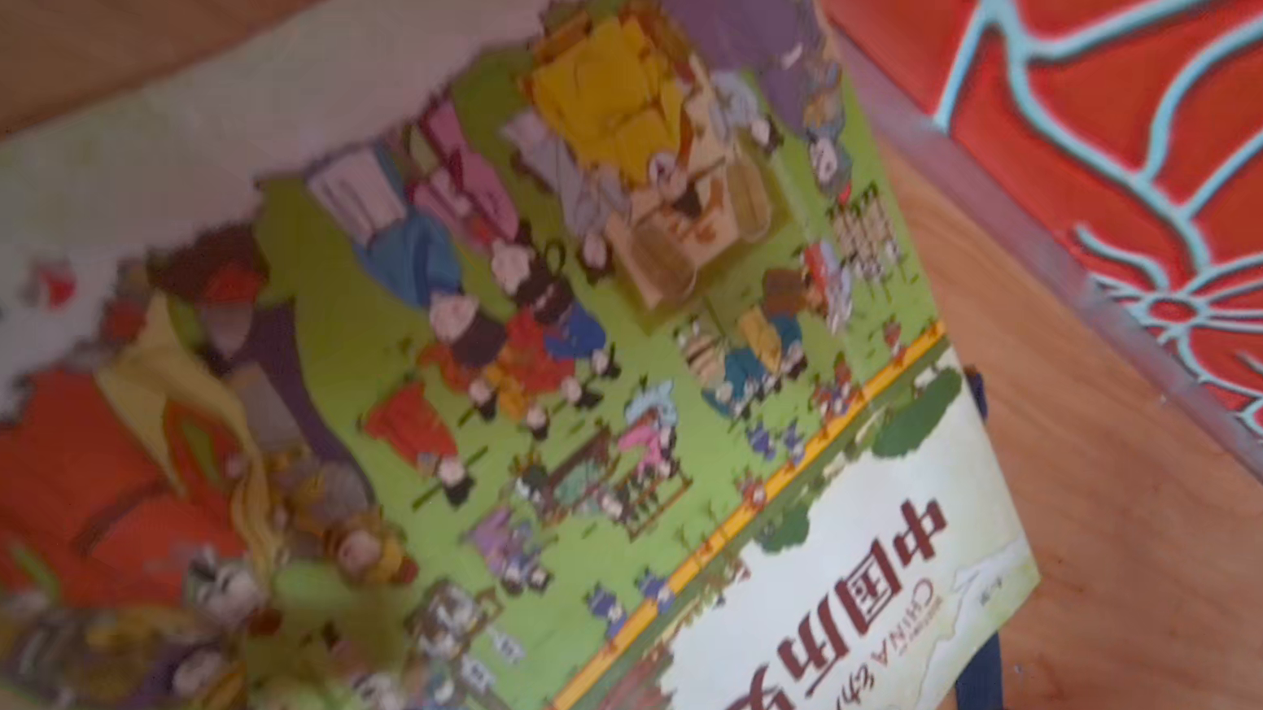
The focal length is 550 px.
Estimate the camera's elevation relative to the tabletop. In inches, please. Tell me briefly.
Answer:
The camera is 4.8 in above the tabletop.
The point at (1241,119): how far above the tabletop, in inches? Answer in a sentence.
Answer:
Relative to the tabletop, the height of the point at (1241,119) is 2.0 in.
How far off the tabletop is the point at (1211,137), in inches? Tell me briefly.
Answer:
The point at (1211,137) is 1.7 in above the tabletop.
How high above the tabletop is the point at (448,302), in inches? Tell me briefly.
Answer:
The point at (448,302) is 0.0 in above the tabletop.
